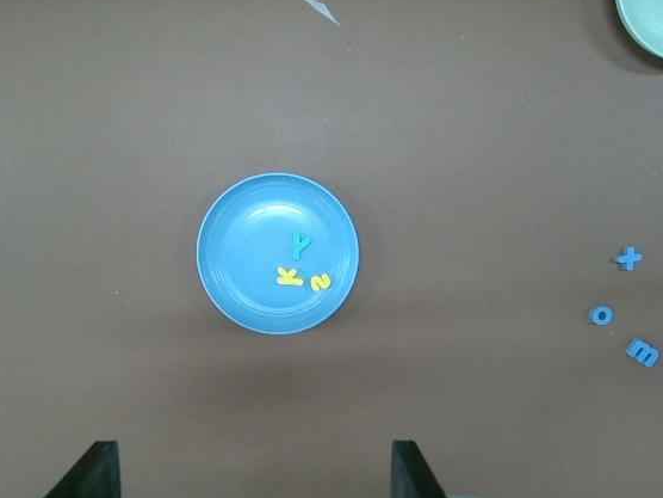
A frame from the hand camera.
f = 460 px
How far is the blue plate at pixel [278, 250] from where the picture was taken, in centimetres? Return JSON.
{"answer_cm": 58.0}
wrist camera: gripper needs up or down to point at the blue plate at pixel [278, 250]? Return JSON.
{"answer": "up"}
